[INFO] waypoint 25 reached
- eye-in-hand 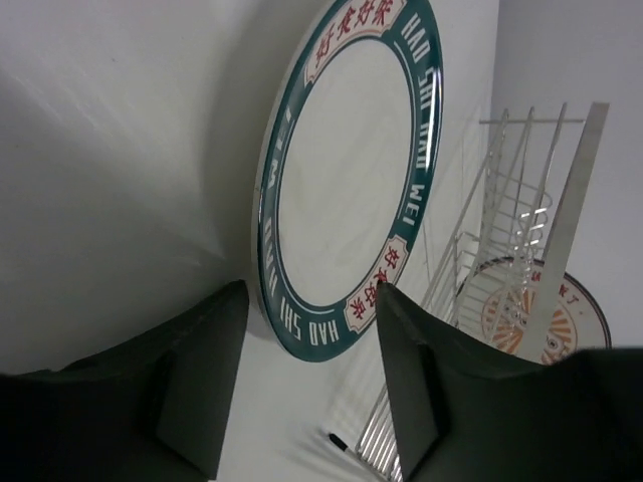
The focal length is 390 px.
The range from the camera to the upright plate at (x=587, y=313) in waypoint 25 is 51.6 cm.
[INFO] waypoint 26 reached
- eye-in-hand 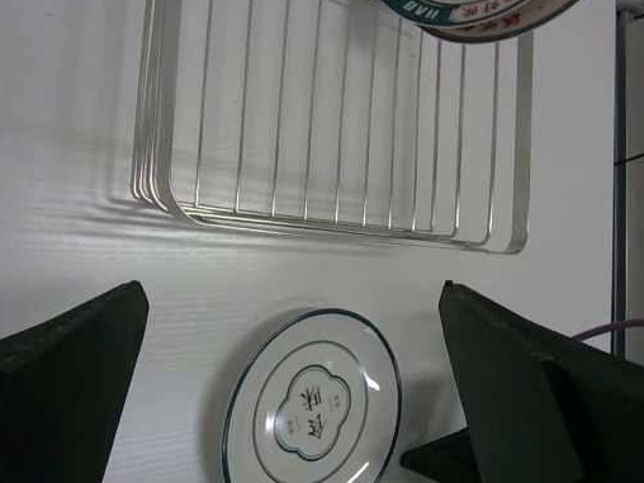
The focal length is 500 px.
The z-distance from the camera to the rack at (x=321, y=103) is 40.6 cm.
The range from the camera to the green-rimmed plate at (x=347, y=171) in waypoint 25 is 19.2 cm.
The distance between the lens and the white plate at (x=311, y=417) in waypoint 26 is 40.1 cm.
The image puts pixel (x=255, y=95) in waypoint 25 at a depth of 12.8 cm.
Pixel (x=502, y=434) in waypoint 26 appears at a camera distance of 10.3 cm.
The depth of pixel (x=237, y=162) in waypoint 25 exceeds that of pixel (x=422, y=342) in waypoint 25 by 4.3 cm.
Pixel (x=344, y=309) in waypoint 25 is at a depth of 22.1 cm.
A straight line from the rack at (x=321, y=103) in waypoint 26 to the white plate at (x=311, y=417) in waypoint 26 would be 25.5 cm long.
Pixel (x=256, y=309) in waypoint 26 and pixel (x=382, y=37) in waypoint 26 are 27.2 cm apart.
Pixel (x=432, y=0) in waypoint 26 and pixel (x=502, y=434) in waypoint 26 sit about 38.0 cm from each other.
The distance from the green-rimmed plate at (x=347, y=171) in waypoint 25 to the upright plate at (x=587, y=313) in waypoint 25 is 48.5 cm.
